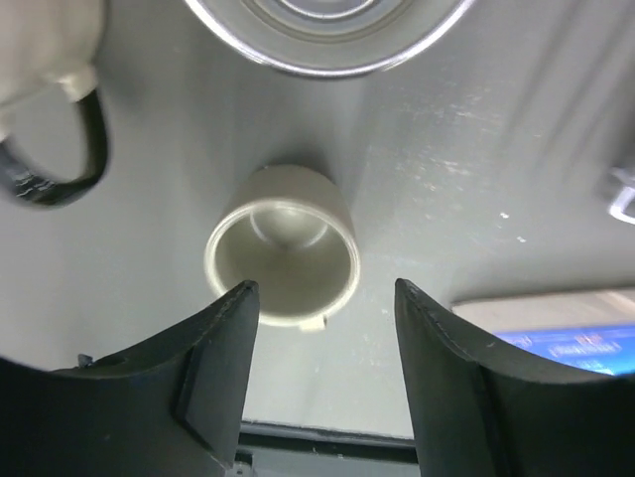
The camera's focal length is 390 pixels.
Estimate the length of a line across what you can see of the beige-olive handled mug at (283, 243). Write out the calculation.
Physical size ~ 6.4 cm
Opposite edges: (226, 209), (356, 287)
Size in the image = sqrt((356 - 226)**2 + (287 - 209)**2) = 152 px
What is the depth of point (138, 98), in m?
0.179
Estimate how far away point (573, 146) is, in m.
0.190
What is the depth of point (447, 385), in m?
0.081
